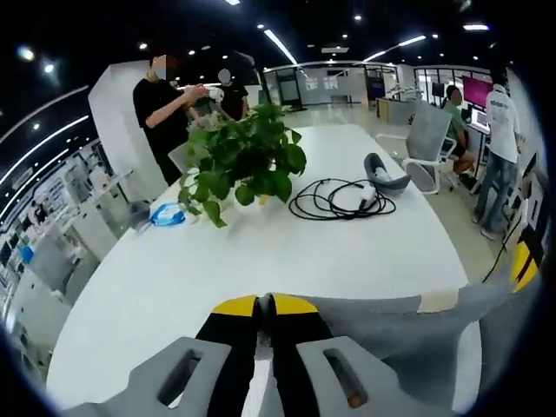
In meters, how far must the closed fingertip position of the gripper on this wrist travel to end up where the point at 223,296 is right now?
0.28

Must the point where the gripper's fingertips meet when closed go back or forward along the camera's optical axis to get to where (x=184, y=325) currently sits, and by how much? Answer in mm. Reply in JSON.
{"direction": "forward", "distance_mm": 174}

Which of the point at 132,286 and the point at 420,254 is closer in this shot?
the point at 420,254

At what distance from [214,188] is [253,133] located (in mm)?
163

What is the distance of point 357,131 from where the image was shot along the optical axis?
1.15 meters

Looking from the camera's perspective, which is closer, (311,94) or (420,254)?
(420,254)

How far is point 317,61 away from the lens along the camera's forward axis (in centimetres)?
477.6

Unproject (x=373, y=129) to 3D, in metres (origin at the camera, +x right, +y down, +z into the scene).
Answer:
(2.512, -1.995, 3.696)

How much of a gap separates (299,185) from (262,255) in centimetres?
33.0

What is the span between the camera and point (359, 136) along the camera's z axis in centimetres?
104.3

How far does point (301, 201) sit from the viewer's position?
0.57 meters

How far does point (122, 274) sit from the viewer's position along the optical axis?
441mm

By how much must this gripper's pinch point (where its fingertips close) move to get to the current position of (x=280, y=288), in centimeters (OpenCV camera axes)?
(1.9, 10.5, 22.1)

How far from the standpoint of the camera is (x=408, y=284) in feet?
0.88

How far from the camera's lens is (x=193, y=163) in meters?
0.48

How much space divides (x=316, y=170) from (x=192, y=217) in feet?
1.68

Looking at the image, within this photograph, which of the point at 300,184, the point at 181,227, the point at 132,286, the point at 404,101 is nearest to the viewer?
the point at 132,286

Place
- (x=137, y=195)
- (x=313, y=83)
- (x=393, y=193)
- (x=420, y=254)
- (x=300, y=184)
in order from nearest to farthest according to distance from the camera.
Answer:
(x=420, y=254) → (x=393, y=193) → (x=300, y=184) → (x=137, y=195) → (x=313, y=83)

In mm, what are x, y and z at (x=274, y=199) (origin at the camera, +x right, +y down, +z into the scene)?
(11, -39, 616)

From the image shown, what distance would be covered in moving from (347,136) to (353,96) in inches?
239.07

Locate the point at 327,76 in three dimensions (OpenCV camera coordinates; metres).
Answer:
(2.021, -4.823, 5.094)

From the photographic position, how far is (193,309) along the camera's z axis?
330mm

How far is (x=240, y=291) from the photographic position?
356 millimetres

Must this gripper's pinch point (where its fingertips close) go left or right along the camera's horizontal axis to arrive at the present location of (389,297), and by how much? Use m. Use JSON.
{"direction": "right", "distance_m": 0.224}

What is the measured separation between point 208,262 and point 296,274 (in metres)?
0.22

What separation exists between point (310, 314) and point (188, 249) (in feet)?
1.62

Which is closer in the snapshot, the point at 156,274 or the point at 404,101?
the point at 156,274
